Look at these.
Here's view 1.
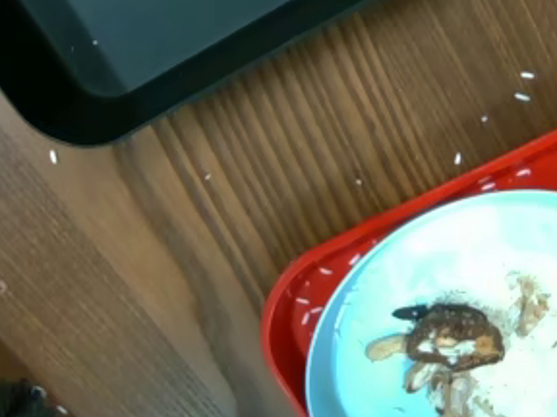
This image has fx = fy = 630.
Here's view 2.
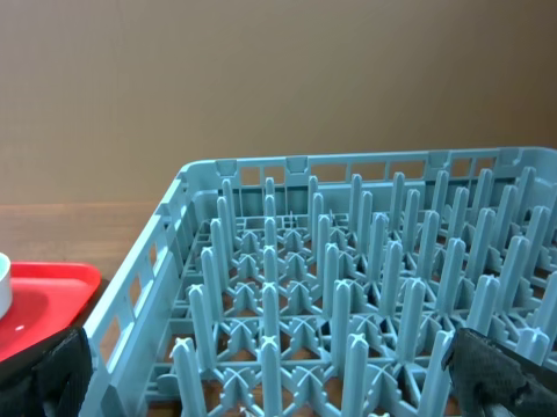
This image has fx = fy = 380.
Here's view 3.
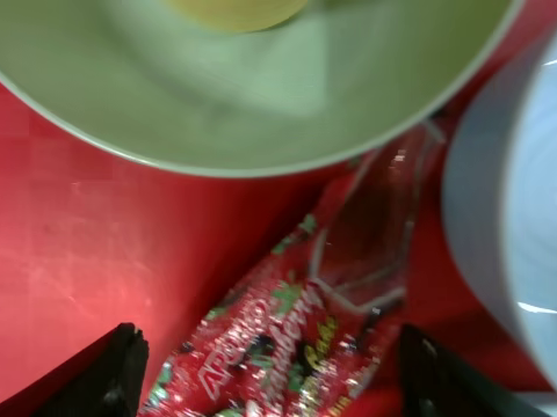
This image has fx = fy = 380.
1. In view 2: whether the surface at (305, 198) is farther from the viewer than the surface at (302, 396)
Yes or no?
yes
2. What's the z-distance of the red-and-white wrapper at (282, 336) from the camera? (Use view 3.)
approx. 121 millimeters
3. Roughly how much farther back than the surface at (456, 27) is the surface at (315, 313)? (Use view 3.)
approx. 41 millimeters
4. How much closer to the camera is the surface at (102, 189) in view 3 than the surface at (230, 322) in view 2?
231 millimeters
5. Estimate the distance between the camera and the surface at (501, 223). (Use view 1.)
approx. 280 millimeters
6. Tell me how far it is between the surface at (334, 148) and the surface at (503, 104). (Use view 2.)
approx. 264 millimeters
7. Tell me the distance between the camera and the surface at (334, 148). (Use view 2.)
approx. 605 millimeters
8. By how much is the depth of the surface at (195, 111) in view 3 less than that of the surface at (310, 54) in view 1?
150 millimeters
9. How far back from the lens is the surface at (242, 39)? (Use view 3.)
approx. 113 millimeters
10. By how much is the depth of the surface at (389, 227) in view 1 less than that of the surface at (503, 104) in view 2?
295 millimeters
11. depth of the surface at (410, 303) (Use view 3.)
approx. 127 millimeters
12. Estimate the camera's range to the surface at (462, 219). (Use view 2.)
approx. 435 millimeters
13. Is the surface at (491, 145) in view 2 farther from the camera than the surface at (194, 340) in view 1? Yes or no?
yes
